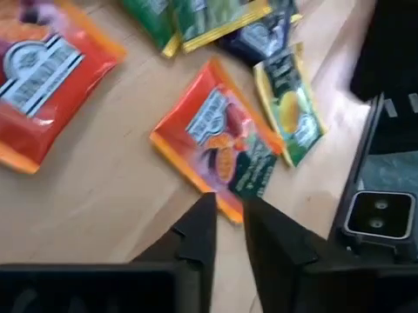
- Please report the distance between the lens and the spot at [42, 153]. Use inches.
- 3.7 inches
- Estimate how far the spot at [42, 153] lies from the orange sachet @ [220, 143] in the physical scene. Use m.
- 0.087 metres
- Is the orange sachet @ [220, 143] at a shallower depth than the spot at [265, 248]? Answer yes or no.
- No
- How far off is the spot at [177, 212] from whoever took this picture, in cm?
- 13.2 centimetres
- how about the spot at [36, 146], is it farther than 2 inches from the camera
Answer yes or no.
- Yes
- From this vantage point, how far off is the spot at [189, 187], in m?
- 0.138 metres
